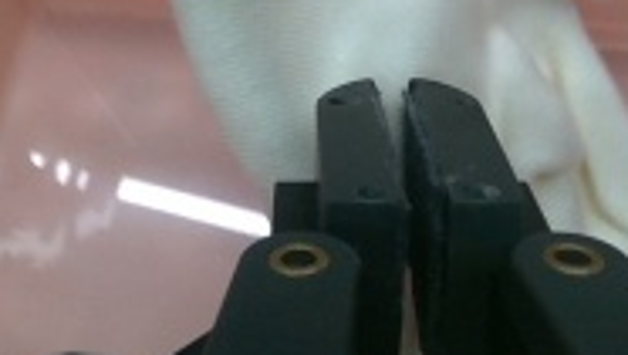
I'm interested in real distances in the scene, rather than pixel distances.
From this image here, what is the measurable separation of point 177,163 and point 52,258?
0.098 feet

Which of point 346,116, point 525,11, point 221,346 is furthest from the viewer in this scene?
point 525,11

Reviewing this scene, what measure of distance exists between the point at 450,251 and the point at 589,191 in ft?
0.184

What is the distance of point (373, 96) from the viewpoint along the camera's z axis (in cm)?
10.3

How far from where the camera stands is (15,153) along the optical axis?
6.00 inches

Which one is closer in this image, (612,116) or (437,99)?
(437,99)

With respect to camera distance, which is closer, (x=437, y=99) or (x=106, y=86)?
(x=437, y=99)

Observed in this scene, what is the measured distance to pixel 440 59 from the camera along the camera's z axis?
0.112 meters

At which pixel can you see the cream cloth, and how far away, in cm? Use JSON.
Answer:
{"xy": [413, 21], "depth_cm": 11.1}

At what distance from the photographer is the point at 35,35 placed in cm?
15.9

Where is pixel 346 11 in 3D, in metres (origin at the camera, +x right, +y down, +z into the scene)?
(0.005, -0.026, 0.112)

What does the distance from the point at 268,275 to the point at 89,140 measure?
94 millimetres

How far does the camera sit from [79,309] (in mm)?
142

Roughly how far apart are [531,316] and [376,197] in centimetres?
2.0

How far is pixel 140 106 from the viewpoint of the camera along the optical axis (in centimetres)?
15.4

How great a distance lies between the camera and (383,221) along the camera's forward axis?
78 millimetres

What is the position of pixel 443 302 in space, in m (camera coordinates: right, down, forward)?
(0.014, 0.013, 0.080)

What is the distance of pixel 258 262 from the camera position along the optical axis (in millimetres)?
71
